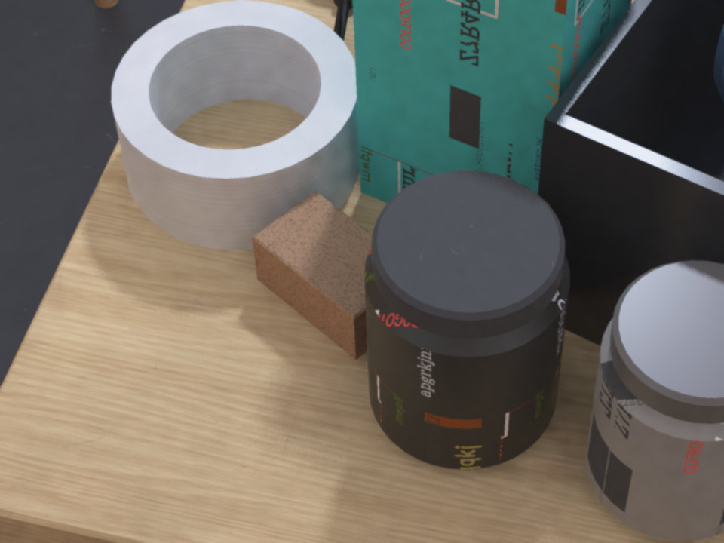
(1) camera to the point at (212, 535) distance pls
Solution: About 66.8 cm.
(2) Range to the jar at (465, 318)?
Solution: 60.4 cm.
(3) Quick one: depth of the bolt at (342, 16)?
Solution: Roughly 83.4 cm from the viewpoint.
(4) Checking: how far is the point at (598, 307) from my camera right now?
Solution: The point at (598, 307) sits about 70.1 cm away.
